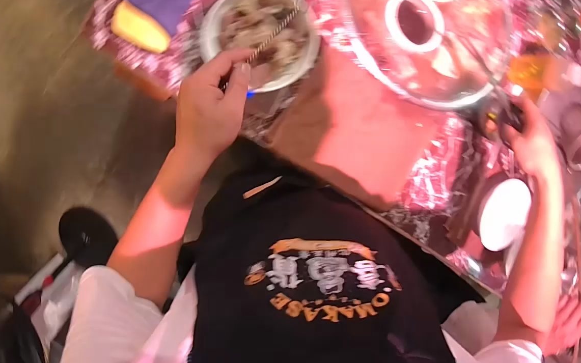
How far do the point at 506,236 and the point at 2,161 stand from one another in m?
2.23

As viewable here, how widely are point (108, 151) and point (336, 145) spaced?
1.23 meters

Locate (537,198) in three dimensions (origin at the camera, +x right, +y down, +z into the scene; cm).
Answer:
(34.8, 2.4, 33.8)

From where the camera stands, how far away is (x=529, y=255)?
32.9 cm

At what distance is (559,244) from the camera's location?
0.31m

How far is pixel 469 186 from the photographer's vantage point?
0.65 m

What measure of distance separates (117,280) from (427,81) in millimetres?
638

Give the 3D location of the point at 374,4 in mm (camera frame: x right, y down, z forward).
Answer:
(166, -340, 519)

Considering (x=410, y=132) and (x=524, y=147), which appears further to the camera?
(x=410, y=132)

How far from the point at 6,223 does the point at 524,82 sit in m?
2.59

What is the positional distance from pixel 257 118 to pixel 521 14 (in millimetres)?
713

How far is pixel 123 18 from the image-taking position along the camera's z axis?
0.48 metres

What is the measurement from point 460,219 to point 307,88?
471 mm

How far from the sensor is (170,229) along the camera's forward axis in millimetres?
335

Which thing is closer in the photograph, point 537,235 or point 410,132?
point 537,235

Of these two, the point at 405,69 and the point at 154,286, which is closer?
the point at 154,286

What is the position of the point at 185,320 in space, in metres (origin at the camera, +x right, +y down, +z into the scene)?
(-0.094, 0.127, 0.253)

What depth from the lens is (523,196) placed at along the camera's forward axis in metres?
0.61

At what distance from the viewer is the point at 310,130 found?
0.58m

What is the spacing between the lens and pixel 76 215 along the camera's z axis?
1445 mm

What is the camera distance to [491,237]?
0.62m
